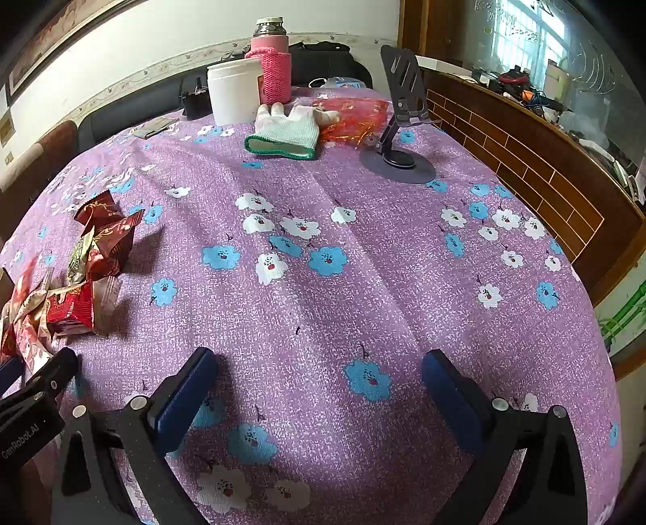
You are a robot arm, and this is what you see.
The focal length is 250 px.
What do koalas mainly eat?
Koalas mainly eat eucalyptus leaves.
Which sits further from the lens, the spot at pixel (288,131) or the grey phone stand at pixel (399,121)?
The spot at pixel (288,131)
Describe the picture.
A table with a purple flowered cloth holds wrapped snacks, a white tub, a pink-covered bottle, work gloves and a dark stand, with black gripper jaws in the foreground.
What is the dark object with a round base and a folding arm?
It looks like a phone or tablet stand.
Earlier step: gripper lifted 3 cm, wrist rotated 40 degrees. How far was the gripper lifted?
The gripper was lifted 3 cm.
